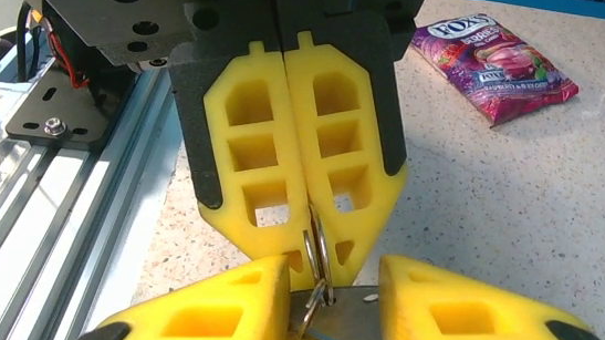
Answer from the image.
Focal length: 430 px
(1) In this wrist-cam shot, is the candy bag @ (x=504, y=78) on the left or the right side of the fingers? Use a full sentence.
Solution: With the gripper as reference, the candy bag @ (x=504, y=78) sits to the right.
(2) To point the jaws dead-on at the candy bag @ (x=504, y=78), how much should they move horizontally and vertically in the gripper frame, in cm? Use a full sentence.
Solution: To line the gripper up with the candy bag @ (x=504, y=78) in its own frame, it should move 17 centimetres right and 8 centimetres down.
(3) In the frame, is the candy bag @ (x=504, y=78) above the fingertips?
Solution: Yes.
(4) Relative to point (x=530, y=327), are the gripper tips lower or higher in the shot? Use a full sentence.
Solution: The gripper tips are higher in the shot.
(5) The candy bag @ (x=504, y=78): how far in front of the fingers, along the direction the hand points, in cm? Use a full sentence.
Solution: The gripper's remaining advance to be level with the candy bag @ (x=504, y=78) is 33 centimetres.
